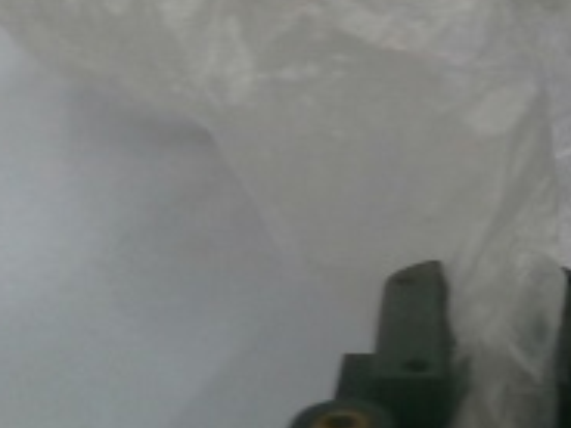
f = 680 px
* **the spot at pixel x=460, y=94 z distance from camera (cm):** 13
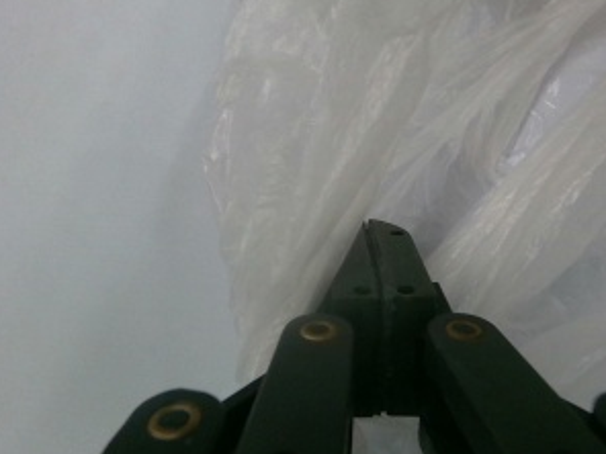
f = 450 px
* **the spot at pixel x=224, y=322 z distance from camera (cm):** 12
